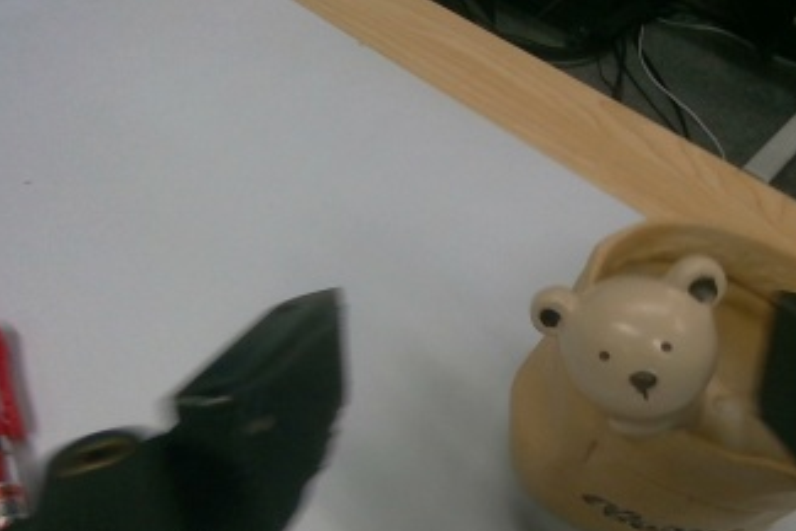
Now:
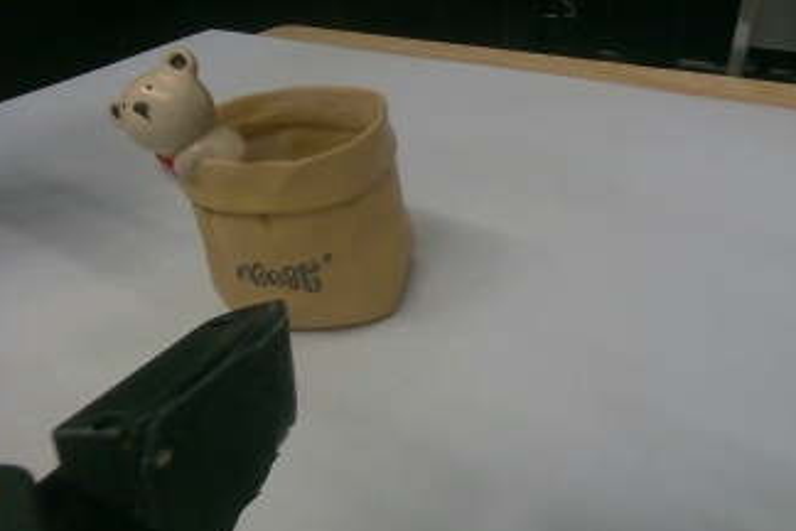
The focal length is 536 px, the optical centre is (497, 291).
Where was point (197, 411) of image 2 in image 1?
on the gripper
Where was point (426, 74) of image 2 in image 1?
[487, 178]
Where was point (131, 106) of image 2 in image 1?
moved
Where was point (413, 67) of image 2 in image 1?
[470, 147]
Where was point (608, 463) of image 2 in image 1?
out of view
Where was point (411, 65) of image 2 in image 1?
[467, 139]
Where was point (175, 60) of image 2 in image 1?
moved
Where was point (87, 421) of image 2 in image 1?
on the gripper
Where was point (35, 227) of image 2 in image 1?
out of view
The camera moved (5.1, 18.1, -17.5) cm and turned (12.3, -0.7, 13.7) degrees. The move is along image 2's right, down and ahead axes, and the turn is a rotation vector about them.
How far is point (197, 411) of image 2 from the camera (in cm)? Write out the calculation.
Match in image 1: it moves with the camera, so can't triangulate
Estimated depth: about 6.3 cm
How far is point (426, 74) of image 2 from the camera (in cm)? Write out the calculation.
Match in image 1: (487, 178)
Lens distortion: small
With the camera's turn undone = (487, 178) rotated by (-12.3, 0.7, -13.7) degrees = (481, 298)
Parallax in y = 298 - 74 = 224 px
Pixels from centre = 298 - 291 = 7 px
Depth = (focal length * move down - pixels from centre * move ahead) / parallax = (536 * 18.1 - 7 * (-17.5)) / 224 = (9701.6 - (-122.5)) / 224 = 9824.1 / 224 = 43.9 cm
